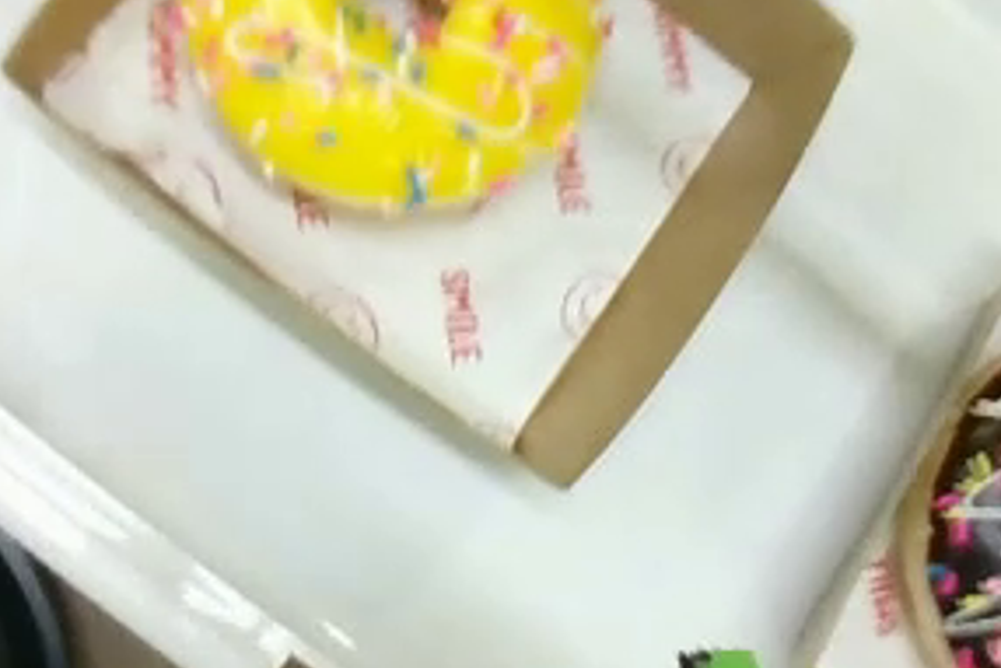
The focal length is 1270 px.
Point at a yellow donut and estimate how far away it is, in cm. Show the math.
Position in the image: (369, 117)
Opposite edges: (180, 1), (600, 1)
Apparent size = 600 - 180 = 420 px
True size ≈ 8.9 cm
Distance = focal length · true size / apparent size = 1270 · 8.9 / 420 = 26.9 cm
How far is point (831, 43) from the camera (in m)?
0.282
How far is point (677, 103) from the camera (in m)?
0.299
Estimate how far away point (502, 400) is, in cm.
27.6
